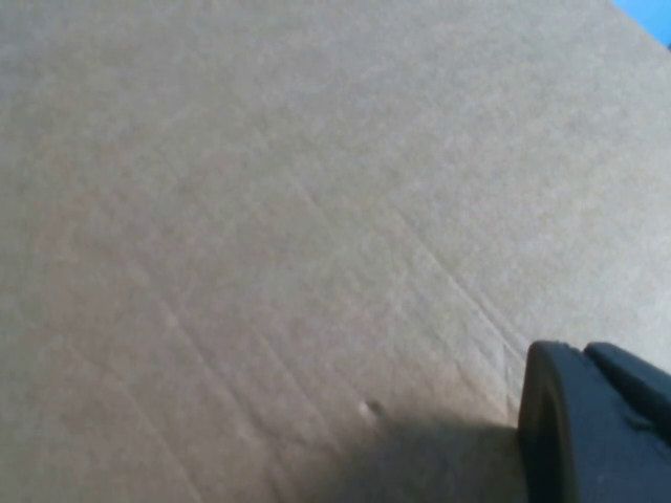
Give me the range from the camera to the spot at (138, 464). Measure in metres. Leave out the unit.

0.108

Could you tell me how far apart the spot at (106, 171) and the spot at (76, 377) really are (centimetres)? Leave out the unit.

4.7

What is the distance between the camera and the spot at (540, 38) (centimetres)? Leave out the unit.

21.3

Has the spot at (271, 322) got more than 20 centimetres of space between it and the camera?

no

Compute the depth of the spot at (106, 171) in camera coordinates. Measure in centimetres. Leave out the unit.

13.8

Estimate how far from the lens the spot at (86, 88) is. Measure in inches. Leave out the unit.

5.8

